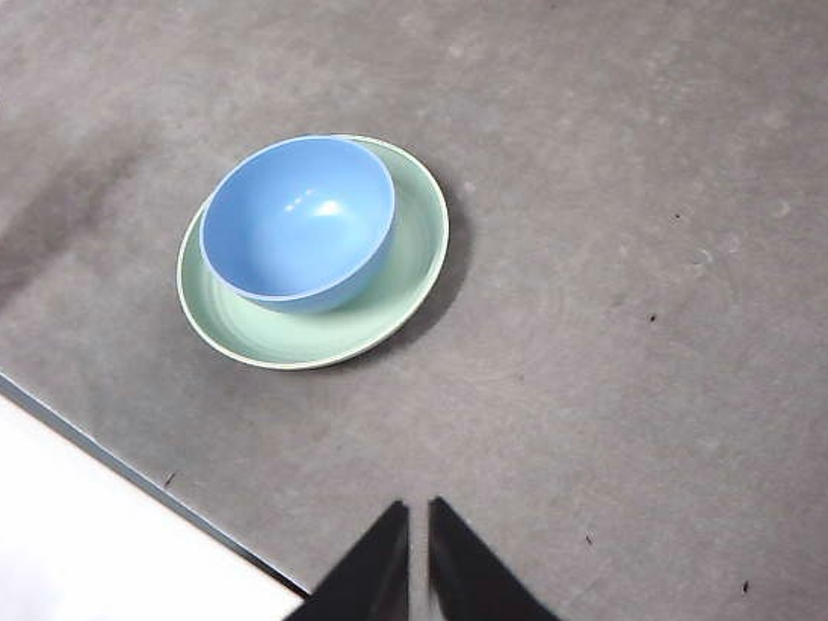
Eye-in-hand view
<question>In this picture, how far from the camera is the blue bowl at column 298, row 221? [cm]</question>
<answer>Around 50.4 cm</answer>
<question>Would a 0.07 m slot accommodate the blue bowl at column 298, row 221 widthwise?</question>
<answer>No</answer>
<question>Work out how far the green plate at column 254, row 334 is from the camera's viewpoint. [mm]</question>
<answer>Around 475 mm</answer>
